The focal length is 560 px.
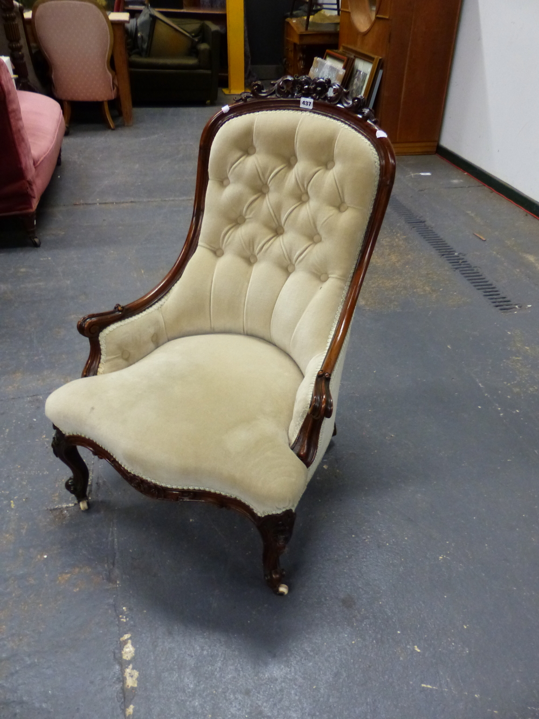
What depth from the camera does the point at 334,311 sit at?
1.42 m

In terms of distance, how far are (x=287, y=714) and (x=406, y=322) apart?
163 centimetres

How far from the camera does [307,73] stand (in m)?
5.38

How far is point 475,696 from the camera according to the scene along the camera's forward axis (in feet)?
3.88

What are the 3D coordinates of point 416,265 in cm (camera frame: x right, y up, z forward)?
(76, 48, 286)

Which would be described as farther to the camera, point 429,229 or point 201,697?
point 429,229

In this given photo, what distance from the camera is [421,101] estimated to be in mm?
4148

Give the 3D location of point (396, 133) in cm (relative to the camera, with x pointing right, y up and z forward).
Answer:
(97, 172, 426)

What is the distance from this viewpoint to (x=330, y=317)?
1420mm

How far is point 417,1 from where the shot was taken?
3.74 meters

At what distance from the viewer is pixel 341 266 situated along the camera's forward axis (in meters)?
1.42

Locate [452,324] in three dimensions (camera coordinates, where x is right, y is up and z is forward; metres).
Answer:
(0.78, 0.15, 2.38)

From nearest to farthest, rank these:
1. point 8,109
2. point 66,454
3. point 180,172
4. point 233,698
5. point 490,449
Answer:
point 233,698, point 66,454, point 490,449, point 8,109, point 180,172

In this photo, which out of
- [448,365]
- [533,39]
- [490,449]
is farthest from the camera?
[533,39]

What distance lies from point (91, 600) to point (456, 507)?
3.30ft

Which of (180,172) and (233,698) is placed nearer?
(233,698)

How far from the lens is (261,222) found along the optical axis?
1549mm

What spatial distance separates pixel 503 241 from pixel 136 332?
7.76ft

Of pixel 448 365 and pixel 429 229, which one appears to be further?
pixel 429 229

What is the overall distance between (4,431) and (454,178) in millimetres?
3428

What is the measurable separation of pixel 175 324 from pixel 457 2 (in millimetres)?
3567

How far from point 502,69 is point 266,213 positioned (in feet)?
9.32

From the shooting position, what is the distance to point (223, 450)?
3.94 feet
